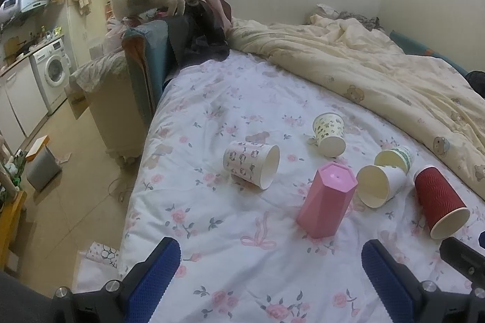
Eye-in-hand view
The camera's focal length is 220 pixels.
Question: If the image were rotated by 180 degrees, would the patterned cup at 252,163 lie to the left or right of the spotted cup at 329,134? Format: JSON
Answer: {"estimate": "right"}

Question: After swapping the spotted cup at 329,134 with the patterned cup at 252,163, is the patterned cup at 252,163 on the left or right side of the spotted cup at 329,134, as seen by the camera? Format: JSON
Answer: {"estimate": "right"}

